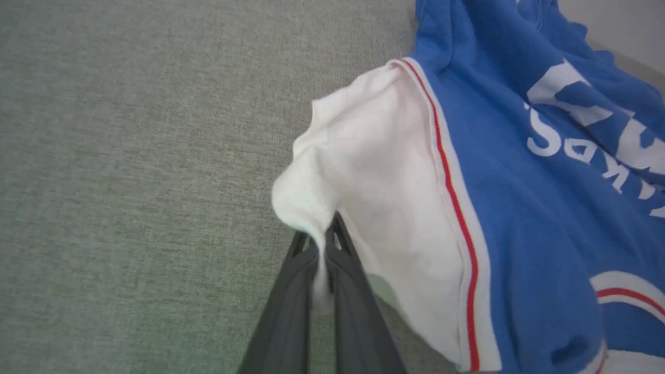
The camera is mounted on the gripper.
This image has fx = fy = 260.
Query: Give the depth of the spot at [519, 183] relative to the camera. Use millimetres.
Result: 140 mm
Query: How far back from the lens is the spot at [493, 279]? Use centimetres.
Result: 12.4 cm
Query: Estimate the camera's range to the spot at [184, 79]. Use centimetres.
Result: 13.8 cm
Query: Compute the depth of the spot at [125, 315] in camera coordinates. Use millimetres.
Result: 102 mm
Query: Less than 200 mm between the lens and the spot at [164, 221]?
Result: yes
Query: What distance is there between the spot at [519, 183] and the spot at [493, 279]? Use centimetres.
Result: 5.5 cm
